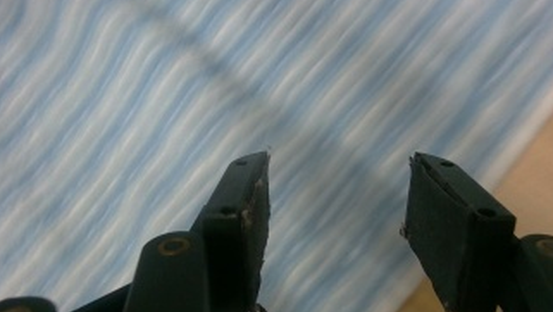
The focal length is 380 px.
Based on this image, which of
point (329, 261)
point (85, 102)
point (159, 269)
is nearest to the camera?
point (159, 269)

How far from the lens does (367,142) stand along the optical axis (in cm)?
15.4

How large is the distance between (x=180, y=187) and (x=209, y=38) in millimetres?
67

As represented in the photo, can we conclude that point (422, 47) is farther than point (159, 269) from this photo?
Yes

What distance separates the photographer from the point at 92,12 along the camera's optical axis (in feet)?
0.588

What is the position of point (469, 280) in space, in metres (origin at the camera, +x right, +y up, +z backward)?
(0.038, -0.024, -0.070)

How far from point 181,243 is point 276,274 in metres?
0.091

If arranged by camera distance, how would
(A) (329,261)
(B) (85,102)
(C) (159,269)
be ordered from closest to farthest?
(C) (159,269), (A) (329,261), (B) (85,102)

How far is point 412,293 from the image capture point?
14.4 cm

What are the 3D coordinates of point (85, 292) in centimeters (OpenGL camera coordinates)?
(-8.2, -5.8, -16.4)

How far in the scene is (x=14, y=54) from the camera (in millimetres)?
182

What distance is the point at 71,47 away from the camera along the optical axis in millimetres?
179

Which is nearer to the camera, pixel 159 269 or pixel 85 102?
pixel 159 269

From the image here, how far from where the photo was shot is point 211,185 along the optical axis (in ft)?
0.529

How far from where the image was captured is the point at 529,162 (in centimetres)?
14.4

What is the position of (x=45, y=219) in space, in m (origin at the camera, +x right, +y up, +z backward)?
(-0.101, -0.028, -0.170)

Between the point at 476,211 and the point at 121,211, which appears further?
the point at 121,211

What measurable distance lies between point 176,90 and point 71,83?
49 mm

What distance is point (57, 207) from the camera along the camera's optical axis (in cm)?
17.0

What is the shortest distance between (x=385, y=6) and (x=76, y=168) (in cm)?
15.2

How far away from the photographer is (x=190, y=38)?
0.171 meters

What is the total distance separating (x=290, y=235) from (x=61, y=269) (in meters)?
0.101
